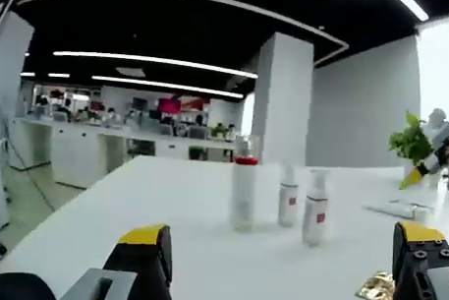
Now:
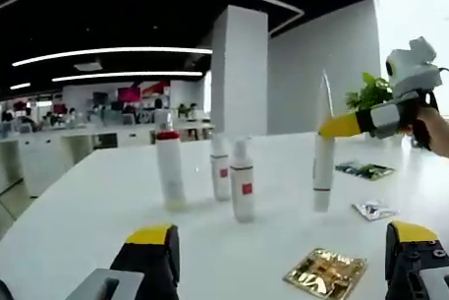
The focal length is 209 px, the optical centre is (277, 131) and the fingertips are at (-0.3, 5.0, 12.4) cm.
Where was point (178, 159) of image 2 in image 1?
[253, 184]
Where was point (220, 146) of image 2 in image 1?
[292, 175]
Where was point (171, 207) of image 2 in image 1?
[238, 226]
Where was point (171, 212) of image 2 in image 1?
[236, 231]
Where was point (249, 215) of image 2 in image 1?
[318, 241]
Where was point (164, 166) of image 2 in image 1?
[239, 188]
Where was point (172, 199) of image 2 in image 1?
[241, 219]
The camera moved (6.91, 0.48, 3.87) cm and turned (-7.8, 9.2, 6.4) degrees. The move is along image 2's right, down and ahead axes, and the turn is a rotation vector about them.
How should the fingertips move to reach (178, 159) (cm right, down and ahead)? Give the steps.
Same point in image 1: (253, 184)
Lens distortion: too large to triangulate
Depth ≈ 29.9 cm
Right of the camera ≈ -15.5 cm
Down from the camera ≈ 4.4 cm
From the fingertips = (right, down, depth) - fingertips = (-15.5, 4.4, 29.9) - (-0.3, 5.0, 12.4) = (-15.2, -0.6, 17.5) cm
Between the fingers? no
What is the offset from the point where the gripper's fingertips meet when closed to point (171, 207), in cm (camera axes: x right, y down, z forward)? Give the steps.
Same point in image 1: (238, 226)
Lens distortion: too large to triangulate
Depth ≈ 29.2 cm
Right of the camera ≈ -17.2 cm
Down from the camera ≈ 12.2 cm
From the fingertips = (right, down, depth) - fingertips = (-17.2, 12.2, 29.2) - (-0.3, 5.0, 12.4) = (-16.9, 7.2, 16.8) cm
Between the fingers? no
